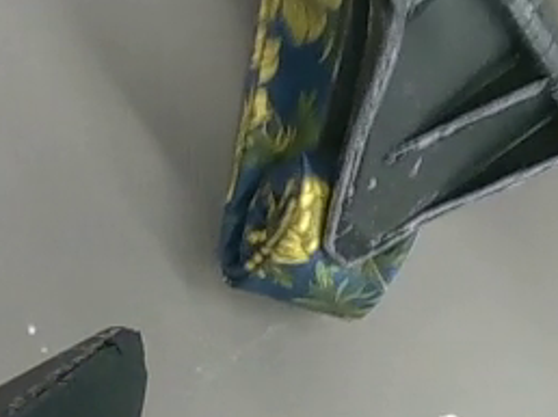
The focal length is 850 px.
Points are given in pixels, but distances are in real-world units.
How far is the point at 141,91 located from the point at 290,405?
110 millimetres

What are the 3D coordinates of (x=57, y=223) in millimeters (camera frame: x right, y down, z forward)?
(-65, 5, 261)

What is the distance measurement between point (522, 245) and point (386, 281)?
7.7cm

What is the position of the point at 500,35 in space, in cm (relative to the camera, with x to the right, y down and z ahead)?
(5.4, -4.2, 20.1)

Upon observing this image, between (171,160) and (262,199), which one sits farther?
(171,160)

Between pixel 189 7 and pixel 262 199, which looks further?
pixel 189 7

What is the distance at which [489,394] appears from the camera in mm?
294

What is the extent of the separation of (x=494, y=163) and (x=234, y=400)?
113 millimetres

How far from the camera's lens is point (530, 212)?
0.308 meters

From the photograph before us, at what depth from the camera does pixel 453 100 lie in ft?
0.691

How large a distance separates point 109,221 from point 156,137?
0.030 m

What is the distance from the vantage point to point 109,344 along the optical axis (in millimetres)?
138

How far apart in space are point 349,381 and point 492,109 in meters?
0.114

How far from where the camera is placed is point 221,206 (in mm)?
275

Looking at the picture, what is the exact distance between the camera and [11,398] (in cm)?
11.2

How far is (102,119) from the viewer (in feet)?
0.881

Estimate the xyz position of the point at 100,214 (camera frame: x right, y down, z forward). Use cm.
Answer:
(-5.3, 0.2, 26.5)

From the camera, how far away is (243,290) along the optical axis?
0.898 feet

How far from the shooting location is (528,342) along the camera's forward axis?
30.2 centimetres

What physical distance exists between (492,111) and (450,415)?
0.126 meters
